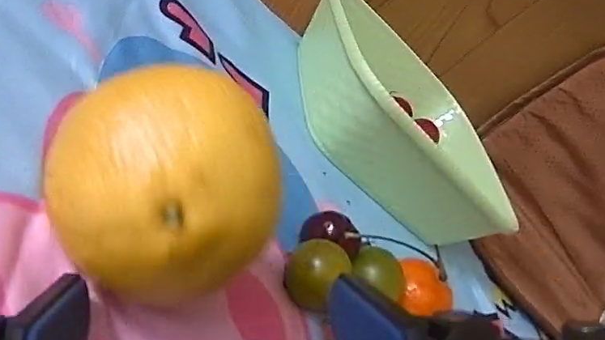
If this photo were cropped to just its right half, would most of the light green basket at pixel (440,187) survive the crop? Yes.
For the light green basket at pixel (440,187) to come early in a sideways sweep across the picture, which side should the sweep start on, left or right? Right.
